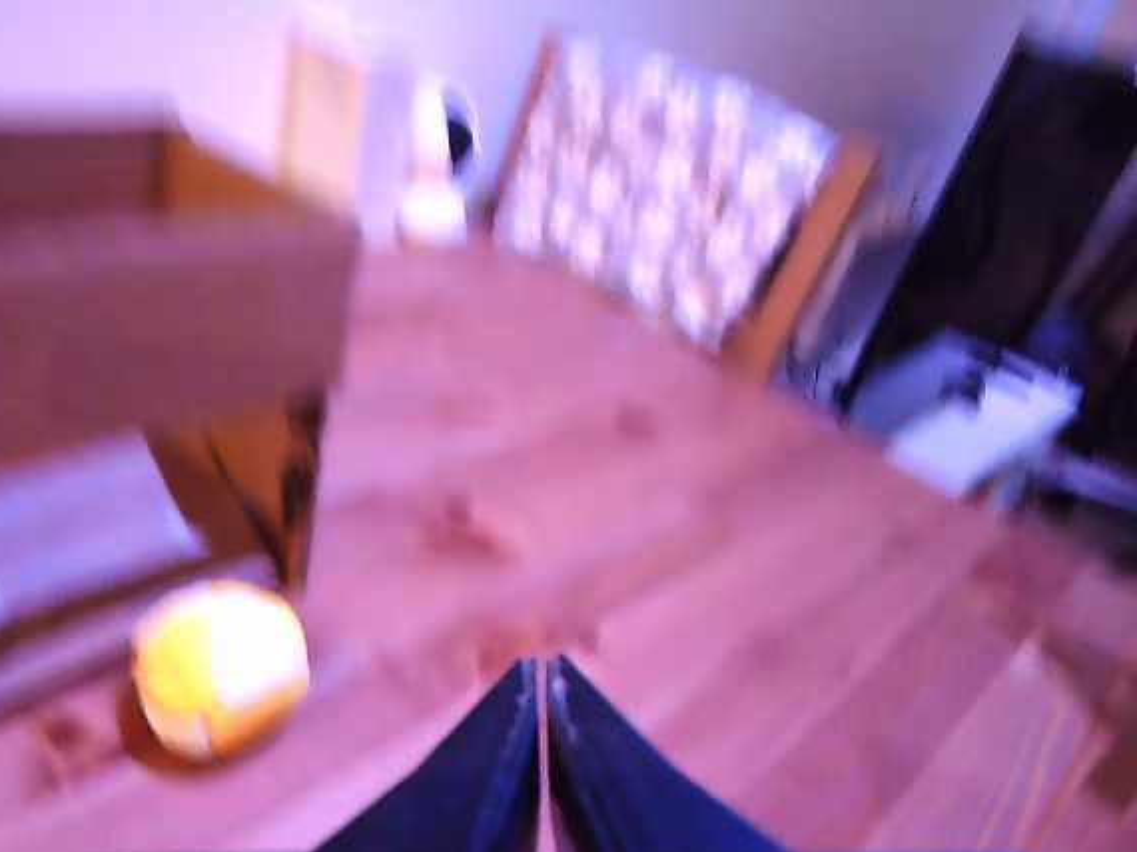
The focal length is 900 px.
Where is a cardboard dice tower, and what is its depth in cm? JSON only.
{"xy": [106, 310], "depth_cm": 25.9}
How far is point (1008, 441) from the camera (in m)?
1.709
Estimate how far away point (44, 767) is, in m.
0.304
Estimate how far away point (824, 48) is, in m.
1.108
